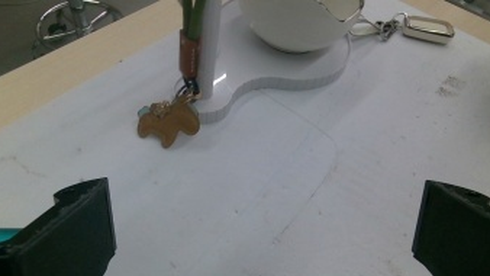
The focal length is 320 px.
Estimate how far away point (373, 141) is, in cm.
31.5
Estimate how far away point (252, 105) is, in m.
0.322
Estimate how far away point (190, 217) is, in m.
0.248
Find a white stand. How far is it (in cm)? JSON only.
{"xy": [254, 67], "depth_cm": 33.2}
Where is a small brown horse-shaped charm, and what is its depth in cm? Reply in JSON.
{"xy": [171, 118], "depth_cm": 27.5}
